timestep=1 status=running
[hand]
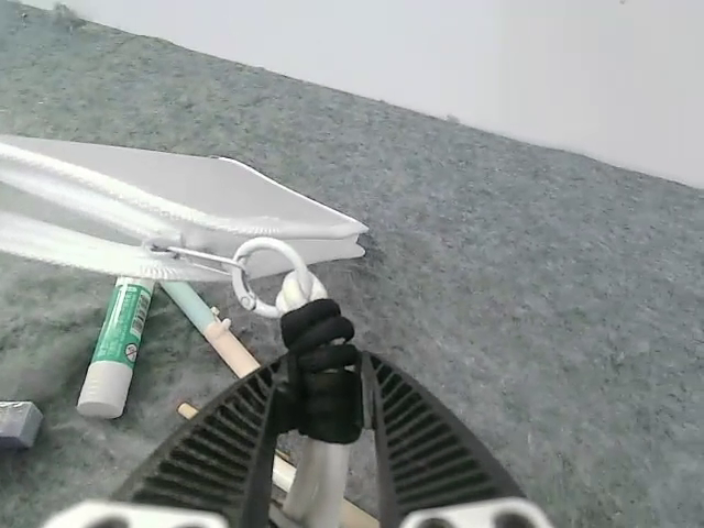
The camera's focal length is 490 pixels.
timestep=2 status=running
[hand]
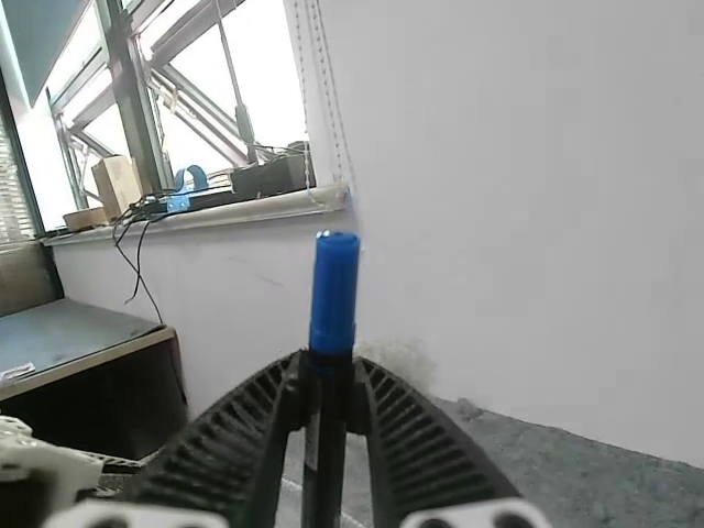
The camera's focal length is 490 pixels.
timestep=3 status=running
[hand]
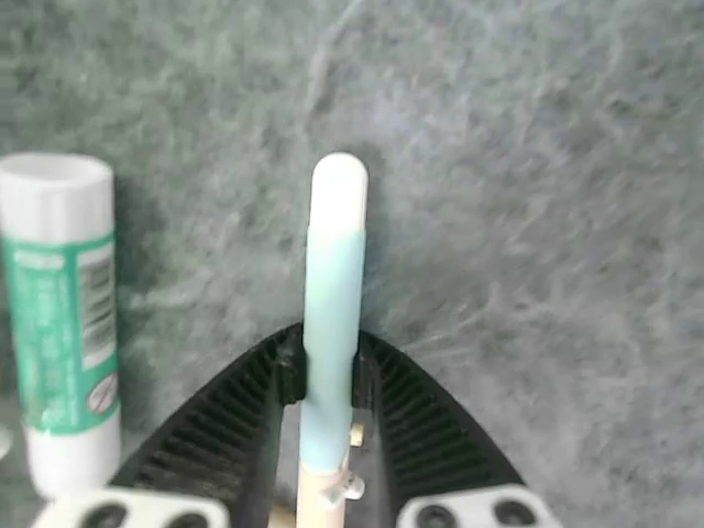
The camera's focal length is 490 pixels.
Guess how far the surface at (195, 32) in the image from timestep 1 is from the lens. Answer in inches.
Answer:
20.2 inches
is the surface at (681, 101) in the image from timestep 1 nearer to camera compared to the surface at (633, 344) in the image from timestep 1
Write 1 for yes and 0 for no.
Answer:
0
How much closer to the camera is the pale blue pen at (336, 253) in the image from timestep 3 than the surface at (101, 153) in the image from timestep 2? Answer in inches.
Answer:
77.2 inches
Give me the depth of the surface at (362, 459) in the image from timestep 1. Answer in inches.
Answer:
10.0 inches
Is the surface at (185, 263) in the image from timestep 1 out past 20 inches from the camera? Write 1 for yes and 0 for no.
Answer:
0
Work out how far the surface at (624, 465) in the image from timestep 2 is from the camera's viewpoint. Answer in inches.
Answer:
17.6 inches
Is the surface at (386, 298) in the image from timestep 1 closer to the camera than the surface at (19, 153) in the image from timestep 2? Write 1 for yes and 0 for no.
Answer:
1
